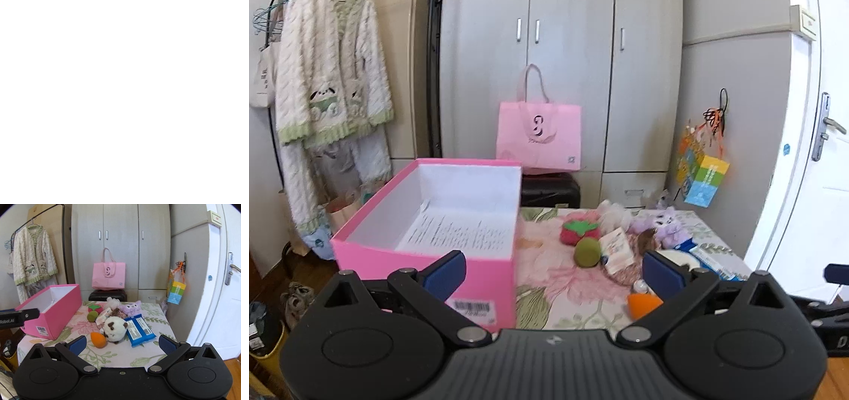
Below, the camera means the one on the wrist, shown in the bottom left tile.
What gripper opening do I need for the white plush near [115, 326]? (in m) 0.068 meters
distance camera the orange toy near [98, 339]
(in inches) 11.9 inches
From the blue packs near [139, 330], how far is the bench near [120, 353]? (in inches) 3.9 inches
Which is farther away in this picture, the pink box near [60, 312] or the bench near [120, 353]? the pink box
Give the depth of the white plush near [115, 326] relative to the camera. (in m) 0.300 meters
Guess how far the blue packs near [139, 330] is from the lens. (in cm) 35.4 centimeters
